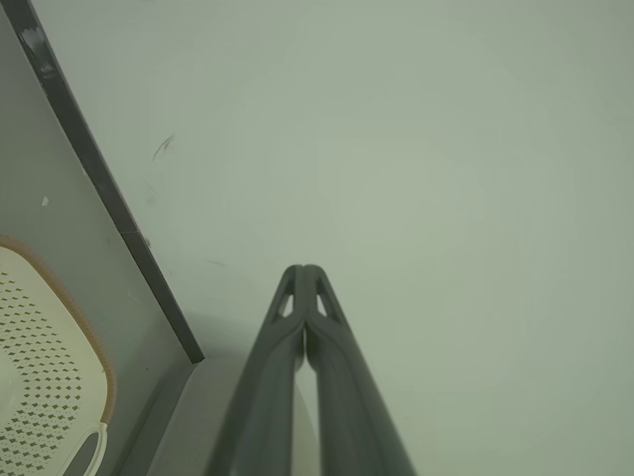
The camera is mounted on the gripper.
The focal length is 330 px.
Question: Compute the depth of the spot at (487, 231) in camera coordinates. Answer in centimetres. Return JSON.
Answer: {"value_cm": 57.0}

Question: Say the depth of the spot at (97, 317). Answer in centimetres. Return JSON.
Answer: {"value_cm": 56.7}

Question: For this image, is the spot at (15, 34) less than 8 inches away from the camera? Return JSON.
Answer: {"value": false}

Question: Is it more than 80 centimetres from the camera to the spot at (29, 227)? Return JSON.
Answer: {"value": false}

